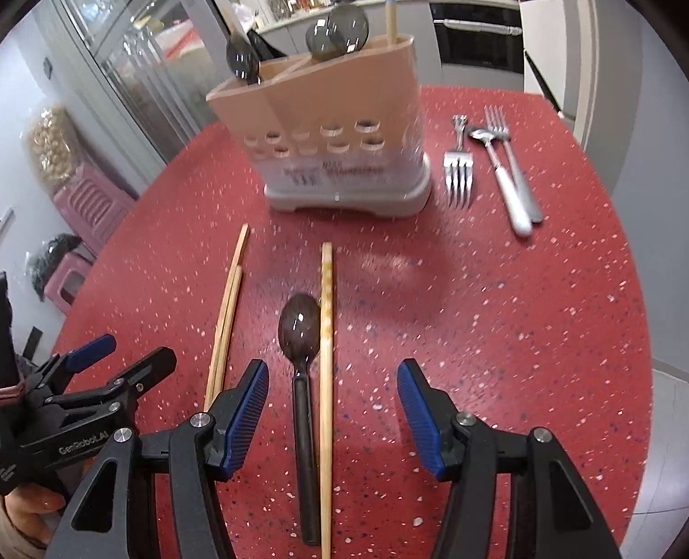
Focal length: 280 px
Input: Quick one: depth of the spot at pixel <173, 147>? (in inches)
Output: approximately 34.9 in
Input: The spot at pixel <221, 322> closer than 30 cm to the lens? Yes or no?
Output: yes
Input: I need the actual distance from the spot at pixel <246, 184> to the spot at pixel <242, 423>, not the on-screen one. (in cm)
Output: approximately 30.5 cm
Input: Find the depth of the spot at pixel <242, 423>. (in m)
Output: approximately 0.079 m
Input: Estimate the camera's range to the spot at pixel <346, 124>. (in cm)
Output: approximately 15.9 cm
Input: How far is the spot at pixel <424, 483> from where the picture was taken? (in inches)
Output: approximately 4.4 in
